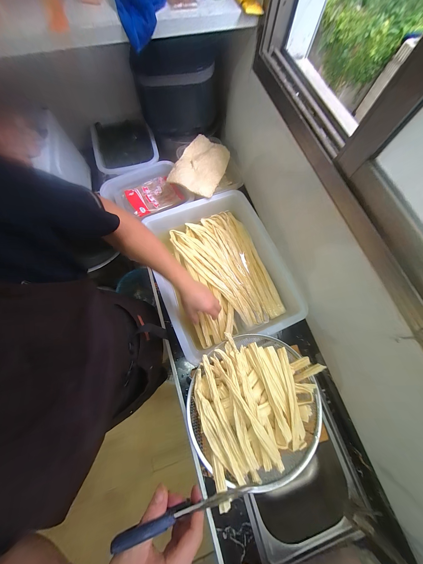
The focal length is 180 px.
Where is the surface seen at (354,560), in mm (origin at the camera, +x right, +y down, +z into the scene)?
(354, 690, 457)

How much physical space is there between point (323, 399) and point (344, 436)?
0.367 feet

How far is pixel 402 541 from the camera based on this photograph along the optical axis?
17.68 inches

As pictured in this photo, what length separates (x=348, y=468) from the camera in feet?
1.912

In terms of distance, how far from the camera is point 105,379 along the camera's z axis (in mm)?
272

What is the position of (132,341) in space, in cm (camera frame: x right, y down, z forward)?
(-16.4, 12.4, 38.1)

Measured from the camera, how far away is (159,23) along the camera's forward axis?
0.340m

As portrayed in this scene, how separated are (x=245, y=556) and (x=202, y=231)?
36.65 inches

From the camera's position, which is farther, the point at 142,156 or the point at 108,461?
the point at 108,461

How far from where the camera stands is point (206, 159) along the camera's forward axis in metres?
0.660

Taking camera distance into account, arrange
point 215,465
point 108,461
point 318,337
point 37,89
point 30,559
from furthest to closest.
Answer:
1. point 108,461
2. point 37,89
3. point 318,337
4. point 215,465
5. point 30,559

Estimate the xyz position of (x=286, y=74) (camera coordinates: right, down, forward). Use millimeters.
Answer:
(177, -492, 437)

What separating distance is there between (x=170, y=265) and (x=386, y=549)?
0.855 meters

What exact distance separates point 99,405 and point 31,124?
67.5cm

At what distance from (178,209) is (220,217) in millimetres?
168

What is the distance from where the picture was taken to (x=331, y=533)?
1.711 feet

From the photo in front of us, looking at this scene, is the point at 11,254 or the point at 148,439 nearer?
the point at 11,254

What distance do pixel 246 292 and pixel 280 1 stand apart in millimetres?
640

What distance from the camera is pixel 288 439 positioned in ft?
1.245

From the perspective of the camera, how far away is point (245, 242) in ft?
2.293

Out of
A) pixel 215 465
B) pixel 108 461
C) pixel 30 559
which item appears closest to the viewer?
pixel 30 559

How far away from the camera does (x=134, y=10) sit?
325mm

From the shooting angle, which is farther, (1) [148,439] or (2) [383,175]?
(1) [148,439]
